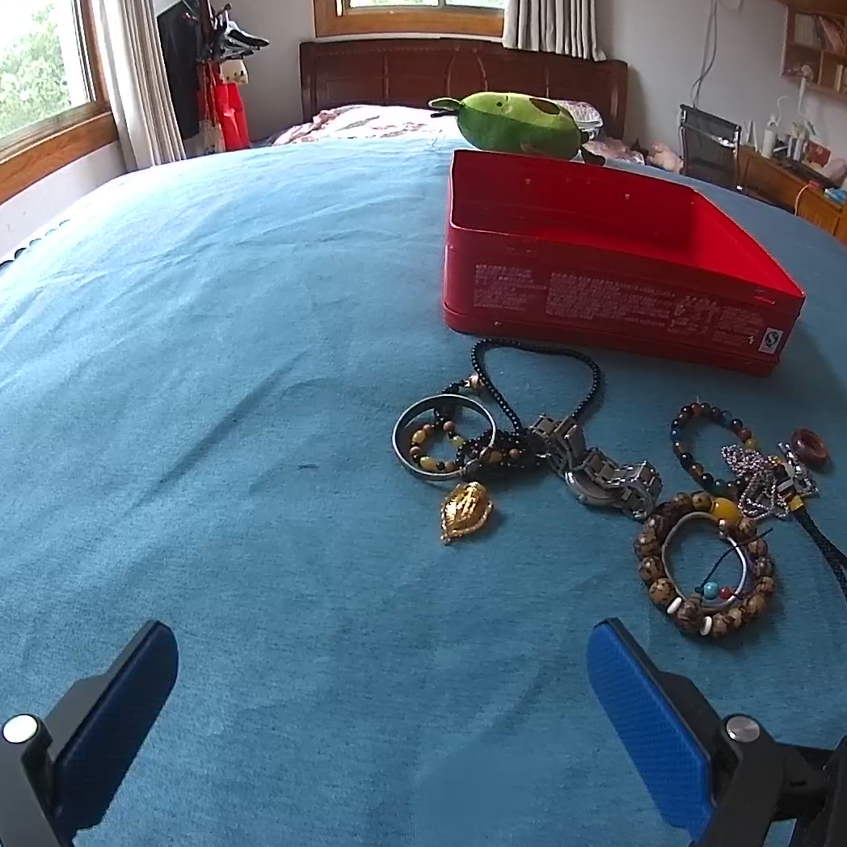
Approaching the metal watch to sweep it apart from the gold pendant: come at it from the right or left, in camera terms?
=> Left.
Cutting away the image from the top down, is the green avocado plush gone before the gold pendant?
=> Yes.
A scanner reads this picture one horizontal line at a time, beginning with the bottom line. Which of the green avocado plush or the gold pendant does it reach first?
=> The gold pendant.
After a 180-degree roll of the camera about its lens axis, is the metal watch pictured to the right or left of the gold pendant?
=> Left.
